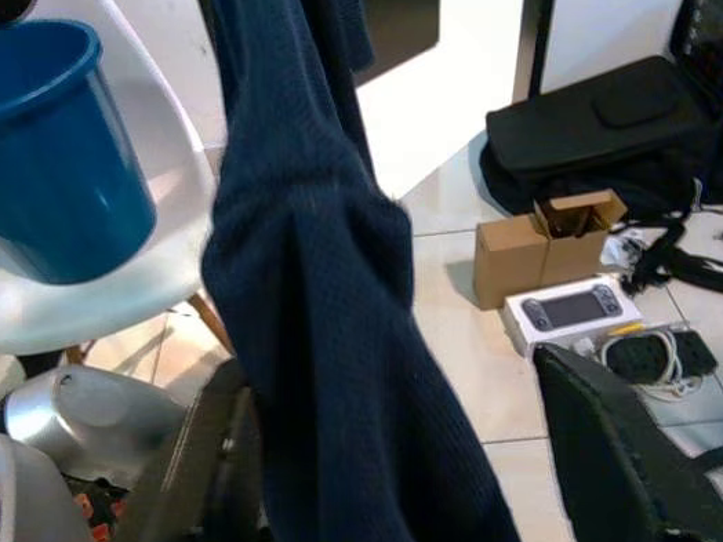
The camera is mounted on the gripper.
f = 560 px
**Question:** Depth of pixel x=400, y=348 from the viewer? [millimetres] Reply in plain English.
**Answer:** Relative to the camera, pixel x=400, y=348 sits at a depth of 86 millimetres.

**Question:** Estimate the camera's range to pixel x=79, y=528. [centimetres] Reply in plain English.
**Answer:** Pixel x=79, y=528 has a depth from the camera of 31.3 centimetres.

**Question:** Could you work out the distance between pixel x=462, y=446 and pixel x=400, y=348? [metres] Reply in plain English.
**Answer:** In the real scene, pixel x=462, y=446 and pixel x=400, y=348 are separated by 0.020 metres, point to point.

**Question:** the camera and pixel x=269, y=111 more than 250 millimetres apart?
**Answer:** no

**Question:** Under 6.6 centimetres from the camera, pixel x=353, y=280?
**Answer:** no

